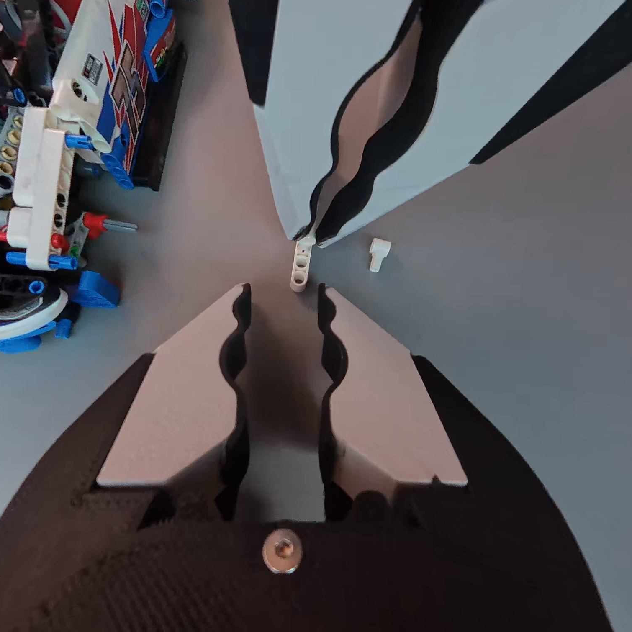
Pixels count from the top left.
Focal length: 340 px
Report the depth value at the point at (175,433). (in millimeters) 69 mm
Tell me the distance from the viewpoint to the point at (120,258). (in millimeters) 154 mm
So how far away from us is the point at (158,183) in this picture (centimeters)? 16.6 cm
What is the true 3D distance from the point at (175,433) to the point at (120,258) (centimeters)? 11.8 cm
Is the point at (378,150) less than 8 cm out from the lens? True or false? false
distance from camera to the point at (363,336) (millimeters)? 104 mm
